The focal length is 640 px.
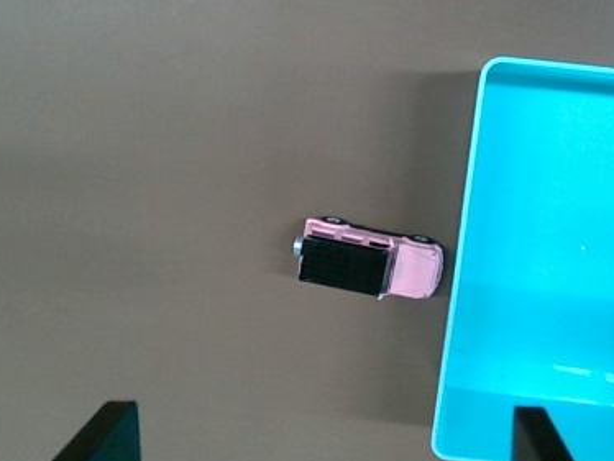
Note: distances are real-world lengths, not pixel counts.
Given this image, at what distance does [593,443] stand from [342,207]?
0.28m

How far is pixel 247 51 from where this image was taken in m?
0.54

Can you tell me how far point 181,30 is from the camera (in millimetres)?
540

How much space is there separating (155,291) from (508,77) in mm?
365

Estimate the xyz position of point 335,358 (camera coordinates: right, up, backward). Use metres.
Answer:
(0.028, -0.116, -0.589)

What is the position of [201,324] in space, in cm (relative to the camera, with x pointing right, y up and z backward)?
(-9.5, -8.5, -60.3)

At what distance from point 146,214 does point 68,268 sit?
94 millimetres

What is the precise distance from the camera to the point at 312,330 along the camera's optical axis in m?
0.59

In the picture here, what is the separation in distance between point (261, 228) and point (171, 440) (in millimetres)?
230

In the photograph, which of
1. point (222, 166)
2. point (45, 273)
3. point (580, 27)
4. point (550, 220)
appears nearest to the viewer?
point (580, 27)

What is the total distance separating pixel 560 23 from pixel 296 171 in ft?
0.83

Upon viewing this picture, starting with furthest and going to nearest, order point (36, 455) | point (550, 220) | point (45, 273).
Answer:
point (36, 455) → point (45, 273) → point (550, 220)

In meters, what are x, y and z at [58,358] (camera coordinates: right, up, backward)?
(-0.233, -0.120, -0.636)

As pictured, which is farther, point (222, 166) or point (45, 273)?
point (45, 273)

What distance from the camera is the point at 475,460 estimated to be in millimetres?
473

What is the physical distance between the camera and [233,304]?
59.3 centimetres

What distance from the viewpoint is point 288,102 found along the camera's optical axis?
0.54 meters

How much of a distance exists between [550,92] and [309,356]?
12.42 inches

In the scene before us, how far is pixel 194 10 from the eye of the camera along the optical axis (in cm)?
53.4

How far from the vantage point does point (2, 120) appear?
587 millimetres

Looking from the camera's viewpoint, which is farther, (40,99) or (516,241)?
(40,99)

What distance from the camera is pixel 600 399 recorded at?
553 millimetres

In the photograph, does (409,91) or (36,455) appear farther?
(36,455)
